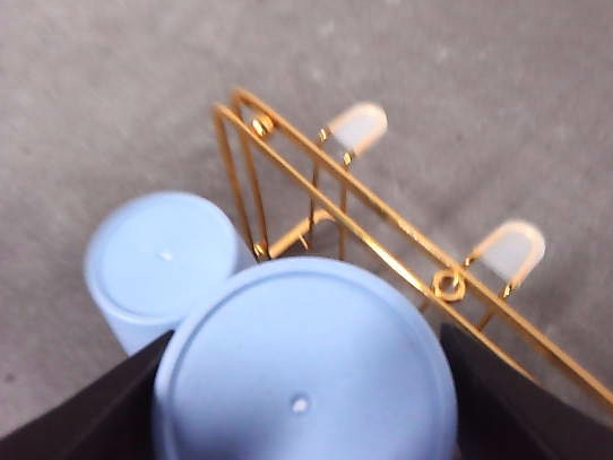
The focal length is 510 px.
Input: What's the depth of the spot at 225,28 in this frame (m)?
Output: 0.450m
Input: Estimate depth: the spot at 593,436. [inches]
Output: 3.0in
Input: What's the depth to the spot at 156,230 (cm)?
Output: 18.4cm
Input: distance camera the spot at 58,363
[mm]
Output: 324mm
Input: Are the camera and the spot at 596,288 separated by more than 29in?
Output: no
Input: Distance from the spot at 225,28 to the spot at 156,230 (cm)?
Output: 32.2cm
